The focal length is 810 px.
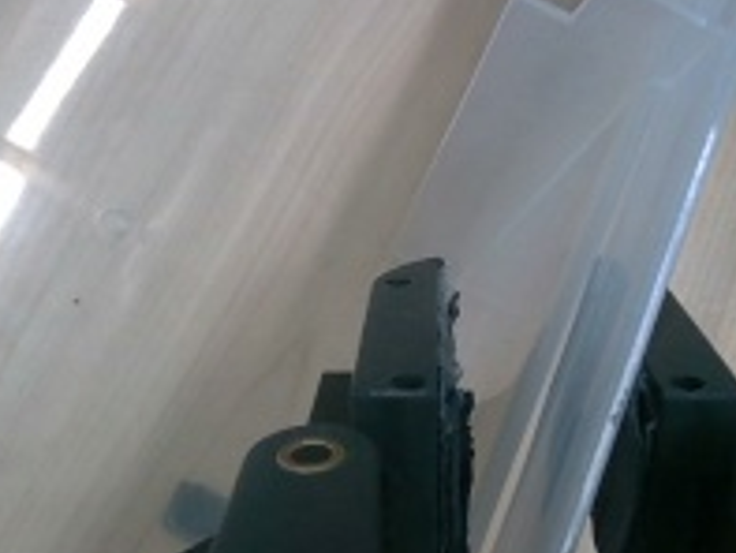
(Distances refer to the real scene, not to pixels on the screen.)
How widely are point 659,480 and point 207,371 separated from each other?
0.108 m

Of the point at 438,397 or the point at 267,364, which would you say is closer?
the point at 438,397

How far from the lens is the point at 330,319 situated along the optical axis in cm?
17.0

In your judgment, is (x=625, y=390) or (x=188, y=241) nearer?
(x=625, y=390)

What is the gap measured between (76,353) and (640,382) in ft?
0.386

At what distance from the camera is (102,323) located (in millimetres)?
164

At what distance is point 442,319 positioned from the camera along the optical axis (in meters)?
0.088

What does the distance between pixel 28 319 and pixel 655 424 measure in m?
0.128

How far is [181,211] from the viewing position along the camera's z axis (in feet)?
0.566

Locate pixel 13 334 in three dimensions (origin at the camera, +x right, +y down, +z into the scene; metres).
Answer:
(-0.067, 0.011, 0.162)

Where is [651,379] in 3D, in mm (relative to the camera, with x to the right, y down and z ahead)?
(28, 10, 77)

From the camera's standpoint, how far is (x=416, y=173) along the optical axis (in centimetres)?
18.3

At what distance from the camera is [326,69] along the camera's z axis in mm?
186

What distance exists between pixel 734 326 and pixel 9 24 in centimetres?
17.1

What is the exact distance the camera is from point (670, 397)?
0.239ft

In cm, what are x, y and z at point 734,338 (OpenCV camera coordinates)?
(8.5, 1.4, 18.1)

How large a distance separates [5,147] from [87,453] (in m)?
0.064

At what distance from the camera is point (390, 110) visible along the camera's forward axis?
18.5 cm

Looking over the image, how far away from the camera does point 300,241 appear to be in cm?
17.4

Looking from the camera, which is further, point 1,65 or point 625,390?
point 1,65

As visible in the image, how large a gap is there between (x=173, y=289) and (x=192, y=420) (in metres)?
0.027
